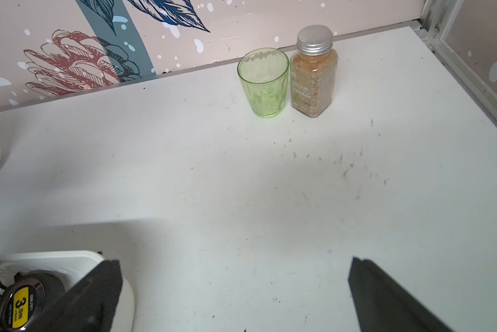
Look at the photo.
- Is the metal-capped spice jar at (314, 71) small enough across to fit a 4 in opening? Return a boolean.
- True
- Range to the metal-capped spice jar at (314, 71)? Round it.
- Around 12 in
